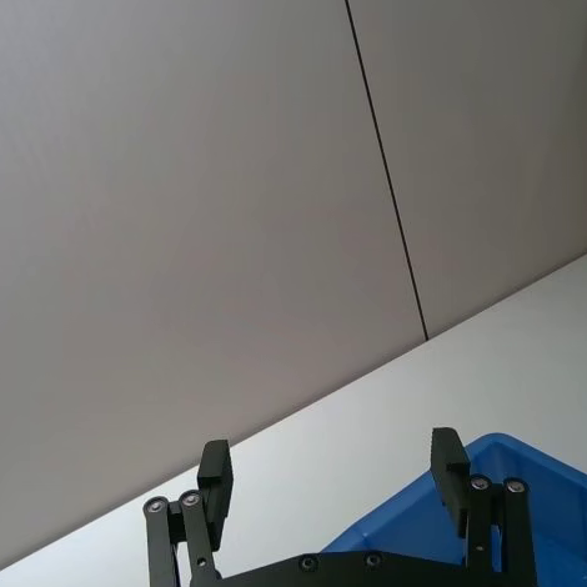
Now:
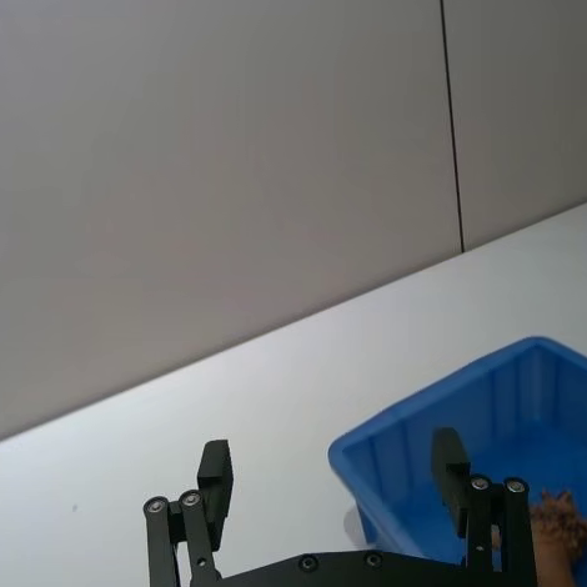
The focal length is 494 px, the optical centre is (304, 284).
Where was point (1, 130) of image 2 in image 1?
out of view
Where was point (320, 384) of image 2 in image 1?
[292, 497]
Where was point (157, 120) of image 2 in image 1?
[113, 249]
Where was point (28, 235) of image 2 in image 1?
out of view
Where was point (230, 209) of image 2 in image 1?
[190, 325]
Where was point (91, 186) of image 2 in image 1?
[50, 318]
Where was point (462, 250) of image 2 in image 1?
[426, 337]
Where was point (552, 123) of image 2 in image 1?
[492, 211]
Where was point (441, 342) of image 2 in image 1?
[410, 440]
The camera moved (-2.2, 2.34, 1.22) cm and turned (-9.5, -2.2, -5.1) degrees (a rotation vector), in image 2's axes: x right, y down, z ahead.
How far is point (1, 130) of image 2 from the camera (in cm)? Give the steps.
Same point in image 1: out of view, so can't triangulate
Depth by eye: about 39.1 cm
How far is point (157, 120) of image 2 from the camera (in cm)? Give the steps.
Same point in image 1: (113, 249)
Lens distortion: small
Corrected for the turn = (113, 249) rotated by (9.5, 2.2, 5.1) degrees = (137, 150)
Disparity in y = 150 - 120 = 30 px
Pixels from centre = 150 - 284 = -134 px
Depth = (focal length * move down - pixels from centre * move ahead) / disparity = (494 * 2.34 - (-134) * 1.22) / 30 = (1155.96 - (-163.48)) / 30 = 1319.44 / 30 = 44.0 cm
